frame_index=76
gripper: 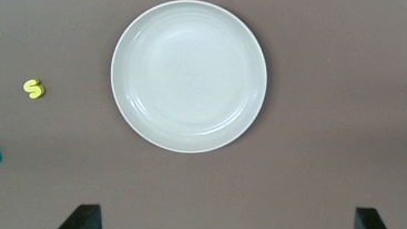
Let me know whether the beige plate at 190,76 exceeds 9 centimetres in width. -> yep
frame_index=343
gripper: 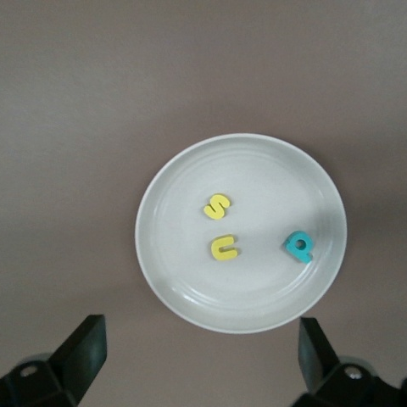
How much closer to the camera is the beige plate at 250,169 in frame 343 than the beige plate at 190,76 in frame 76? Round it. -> 26 centimetres
